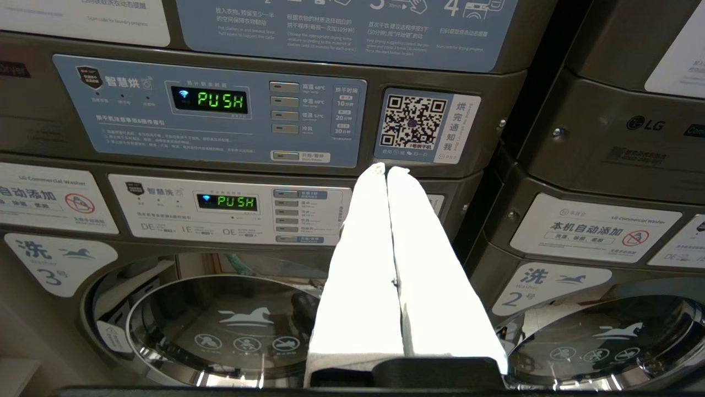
How far from the camera would you say the dryer control panel located at column 209, row 110 is?
355 millimeters
Give me a length estimate for the dryer control panel located at column 209, row 110.
280 millimeters
what depth is the panels located at column 250, row 132 at
373 millimeters
